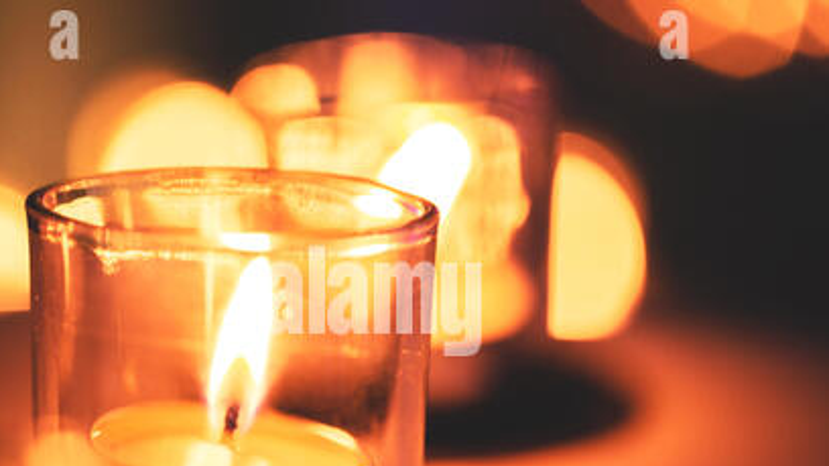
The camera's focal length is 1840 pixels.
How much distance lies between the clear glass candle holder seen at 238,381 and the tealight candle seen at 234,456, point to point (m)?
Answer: 0.010 meters
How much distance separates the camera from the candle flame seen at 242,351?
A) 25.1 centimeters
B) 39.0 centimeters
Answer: A
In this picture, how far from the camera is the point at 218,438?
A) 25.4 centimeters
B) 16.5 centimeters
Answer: A
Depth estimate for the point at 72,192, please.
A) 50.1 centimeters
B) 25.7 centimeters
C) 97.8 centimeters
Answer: B
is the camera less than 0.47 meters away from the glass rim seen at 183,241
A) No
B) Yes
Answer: B
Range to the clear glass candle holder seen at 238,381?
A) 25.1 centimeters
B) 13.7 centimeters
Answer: A
